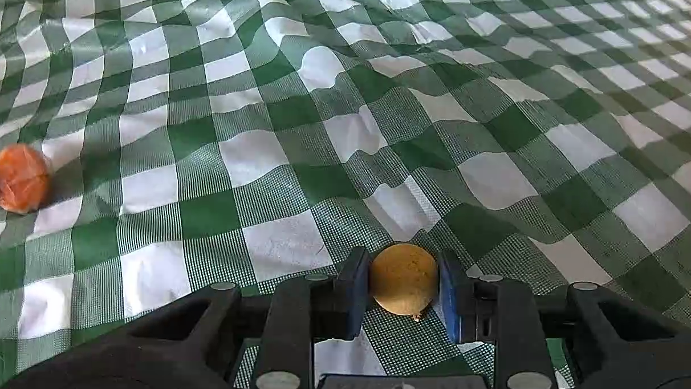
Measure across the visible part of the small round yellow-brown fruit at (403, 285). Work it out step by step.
Real size ~ 2.3 cm
Endpoints: (402, 315), (405, 243)
Size in pixels = sqrt((405 - 402)**2 + (315 - 243)**2) = 72 px
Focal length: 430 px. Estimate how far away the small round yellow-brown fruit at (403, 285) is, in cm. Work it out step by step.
Depth = focal length * real size / size in pixels = 430 * 2.3 / 72 = 13.7 cm
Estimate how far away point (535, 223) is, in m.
0.17
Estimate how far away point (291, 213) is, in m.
0.18
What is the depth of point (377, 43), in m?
0.29
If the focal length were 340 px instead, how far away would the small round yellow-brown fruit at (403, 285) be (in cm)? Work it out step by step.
Depth = focal length * real size / size in pixels = 340 * 2.3 / 72 = 10.9 cm
